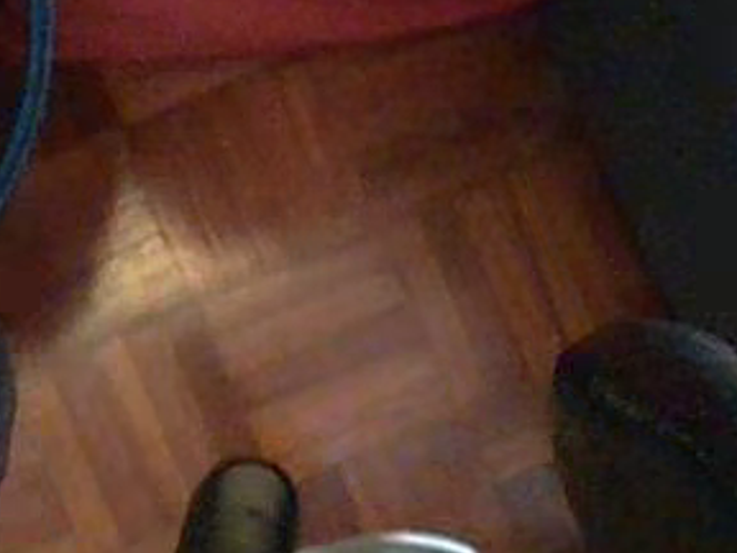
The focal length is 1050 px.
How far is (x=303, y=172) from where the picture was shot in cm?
64.9

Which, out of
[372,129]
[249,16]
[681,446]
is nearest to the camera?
[681,446]

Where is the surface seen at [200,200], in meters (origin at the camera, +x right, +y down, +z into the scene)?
(-0.106, -0.046, 0.638)

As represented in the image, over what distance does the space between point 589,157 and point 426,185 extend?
0.105m

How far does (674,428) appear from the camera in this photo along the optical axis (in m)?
0.084

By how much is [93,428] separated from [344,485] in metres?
0.159

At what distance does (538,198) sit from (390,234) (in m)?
0.096

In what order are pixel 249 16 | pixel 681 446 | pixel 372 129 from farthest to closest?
pixel 372 129 > pixel 249 16 > pixel 681 446

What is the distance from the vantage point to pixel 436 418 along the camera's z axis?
64.7 cm

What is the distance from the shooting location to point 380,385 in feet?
2.110

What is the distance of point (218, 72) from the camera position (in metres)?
0.645

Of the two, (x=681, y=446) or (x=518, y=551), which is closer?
(x=681, y=446)

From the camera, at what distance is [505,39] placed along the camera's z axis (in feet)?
2.205

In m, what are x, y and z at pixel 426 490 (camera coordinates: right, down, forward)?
(0.033, 0.133, 0.642)

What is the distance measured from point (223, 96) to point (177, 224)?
8.6 cm

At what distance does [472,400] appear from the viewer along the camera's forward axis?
0.651 m

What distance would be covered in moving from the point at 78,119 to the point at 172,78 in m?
0.065

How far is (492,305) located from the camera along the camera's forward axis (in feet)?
2.160

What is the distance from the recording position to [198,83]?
644 millimetres

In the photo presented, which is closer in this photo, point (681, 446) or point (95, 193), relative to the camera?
point (681, 446)

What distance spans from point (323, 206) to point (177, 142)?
0.100 m

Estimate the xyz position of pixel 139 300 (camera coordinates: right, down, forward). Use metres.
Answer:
(-0.143, 0.016, 0.626)
